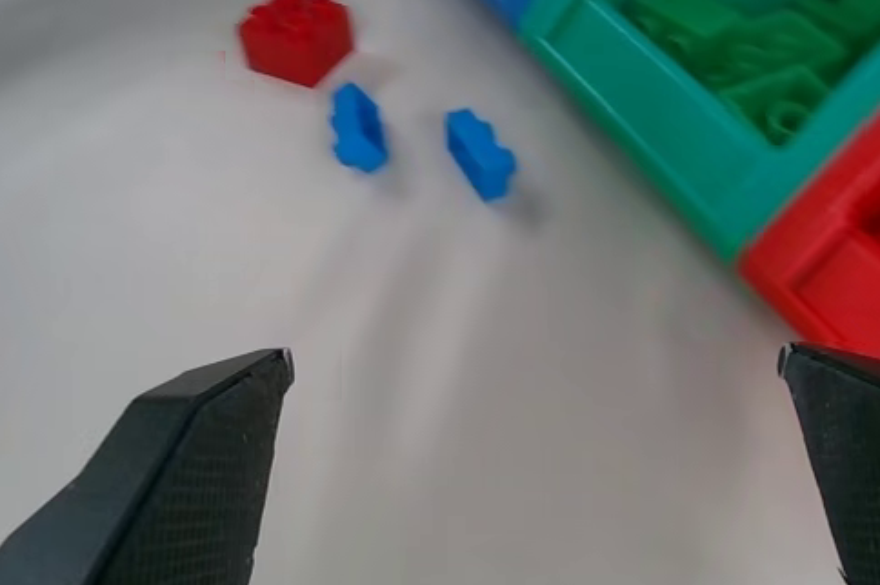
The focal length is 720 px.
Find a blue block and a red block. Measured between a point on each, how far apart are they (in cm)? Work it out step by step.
Blue block: pixel (486, 162), depth ≈ 22.7 cm
Red block: pixel (295, 35), depth ≈ 26.0 cm
Gap across the image ≈ 8.8 cm
Depth gap = 26.0 − 22.7 = 3.3 cm
Total distance = √(gap across the image² + depth gap²) = √(8.8² + 3.3²) = 9.4 cm
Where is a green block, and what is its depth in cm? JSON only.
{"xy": [777, 102], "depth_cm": 21.0}
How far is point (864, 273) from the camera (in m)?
0.167
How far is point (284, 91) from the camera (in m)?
0.269
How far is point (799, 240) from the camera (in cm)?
17.4
